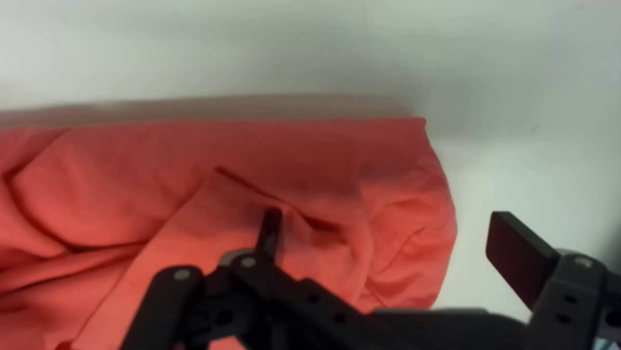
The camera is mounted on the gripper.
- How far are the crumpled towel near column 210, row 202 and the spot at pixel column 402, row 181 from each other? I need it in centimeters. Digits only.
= 8.1
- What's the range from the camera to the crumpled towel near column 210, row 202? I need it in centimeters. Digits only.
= 15.3
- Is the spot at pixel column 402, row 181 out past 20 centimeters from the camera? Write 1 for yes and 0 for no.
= 0
